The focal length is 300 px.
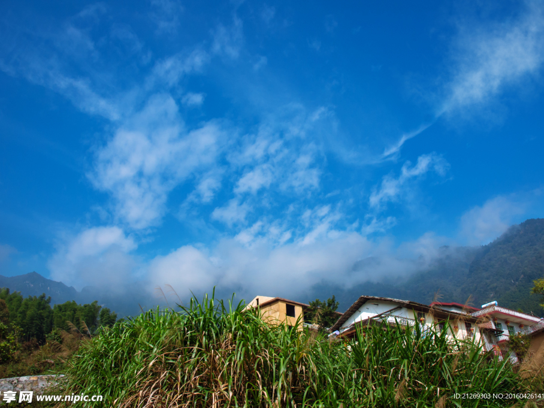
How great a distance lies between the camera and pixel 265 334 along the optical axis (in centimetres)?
553

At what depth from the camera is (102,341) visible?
22.7 ft

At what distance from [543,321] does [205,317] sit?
33.5m

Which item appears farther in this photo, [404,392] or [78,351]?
[78,351]

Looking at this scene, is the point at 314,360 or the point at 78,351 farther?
the point at 78,351

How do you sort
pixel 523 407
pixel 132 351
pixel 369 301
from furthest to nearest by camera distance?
pixel 369 301
pixel 132 351
pixel 523 407

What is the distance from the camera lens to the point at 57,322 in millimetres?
63647

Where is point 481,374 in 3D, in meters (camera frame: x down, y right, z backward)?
(2.79, 3.42, -4.83)

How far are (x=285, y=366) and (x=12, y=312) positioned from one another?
77795mm

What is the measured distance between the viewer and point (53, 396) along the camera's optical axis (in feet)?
22.5

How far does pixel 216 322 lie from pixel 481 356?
4782 millimetres

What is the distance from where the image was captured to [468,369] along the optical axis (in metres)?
4.92

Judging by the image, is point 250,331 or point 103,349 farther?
point 103,349

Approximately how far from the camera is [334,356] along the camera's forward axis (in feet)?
19.0

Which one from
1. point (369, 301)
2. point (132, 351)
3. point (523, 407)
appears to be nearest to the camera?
point (523, 407)

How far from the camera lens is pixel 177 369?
17.3 ft

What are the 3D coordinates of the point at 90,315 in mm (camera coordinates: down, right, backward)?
(23542, -37799, -65189)

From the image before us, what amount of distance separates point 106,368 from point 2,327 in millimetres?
14976

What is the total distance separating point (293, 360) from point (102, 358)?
4.30 m

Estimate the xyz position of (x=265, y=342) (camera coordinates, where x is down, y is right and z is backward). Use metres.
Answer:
(2.48, -0.11, -5.42)

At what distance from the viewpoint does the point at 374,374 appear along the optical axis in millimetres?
5066

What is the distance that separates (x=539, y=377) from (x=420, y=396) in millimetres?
3167

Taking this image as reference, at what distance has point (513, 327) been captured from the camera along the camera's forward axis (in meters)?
30.9
